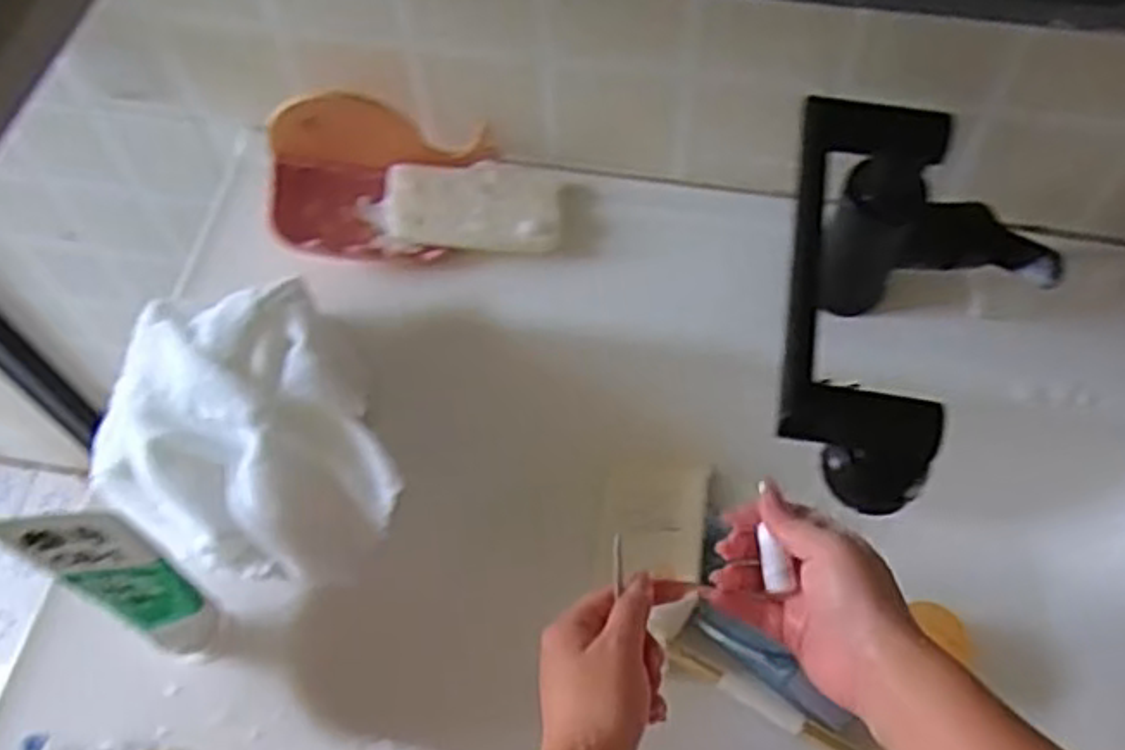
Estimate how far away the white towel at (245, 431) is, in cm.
60.4
